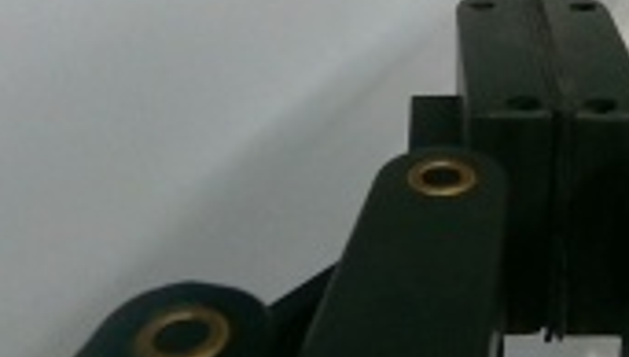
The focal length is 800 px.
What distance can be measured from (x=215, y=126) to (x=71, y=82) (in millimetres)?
22

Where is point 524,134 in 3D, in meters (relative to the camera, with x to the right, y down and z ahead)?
(0.022, -0.004, 0.080)

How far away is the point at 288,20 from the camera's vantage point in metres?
0.134

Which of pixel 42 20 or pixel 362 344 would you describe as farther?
pixel 42 20

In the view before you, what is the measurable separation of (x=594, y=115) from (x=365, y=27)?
2.52 inches

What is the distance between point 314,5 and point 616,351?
0.073 m

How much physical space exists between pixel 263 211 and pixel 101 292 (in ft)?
0.077

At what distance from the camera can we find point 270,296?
0.116 metres

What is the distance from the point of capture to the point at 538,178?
3.21 inches

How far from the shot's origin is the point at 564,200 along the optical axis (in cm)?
8.1

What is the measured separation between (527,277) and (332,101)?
53 millimetres

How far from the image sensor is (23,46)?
129 mm

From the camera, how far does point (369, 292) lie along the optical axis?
2.46 inches

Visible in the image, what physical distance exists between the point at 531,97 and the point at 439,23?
0.056m

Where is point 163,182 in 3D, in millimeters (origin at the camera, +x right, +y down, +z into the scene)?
(-21, 0, 122)

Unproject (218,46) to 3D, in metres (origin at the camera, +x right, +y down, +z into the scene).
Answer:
(-0.015, -0.021, 0.131)

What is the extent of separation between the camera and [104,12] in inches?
5.20

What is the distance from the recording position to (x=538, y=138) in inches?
3.14

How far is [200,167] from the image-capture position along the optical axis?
0.123 m
